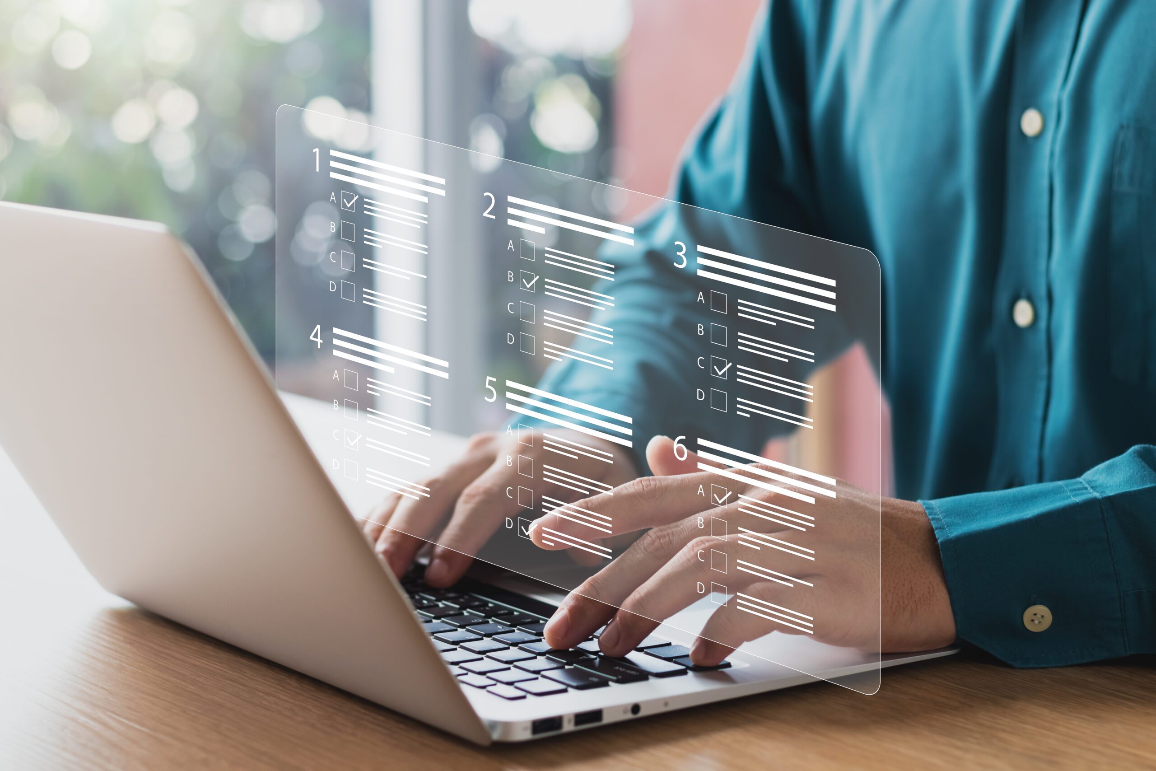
the depth at the laptop key seen at 614,670?

about 64.0 centimetres

What's the camera depth reading for the laptop keyboard seen at 519,646?

about 67.4 centimetres

Looking at this photo, what's the depth of the shirt cuff seen at 1031,572?

about 70.5 centimetres

Let me know the depth of point 758,521.

about 63.2 centimetres

From where this photo was taken, how far away is point 627,399?

about 68.9 centimetres

Taking depth into account, what's the distance between the shirt cuff seen at 1031,572 and the laptop keyboard seen at 519,646?

about 22.5 centimetres

Could you tell me how far apart point 758,521 and the laptop key seen at 614,670 really are?

about 8.2 centimetres

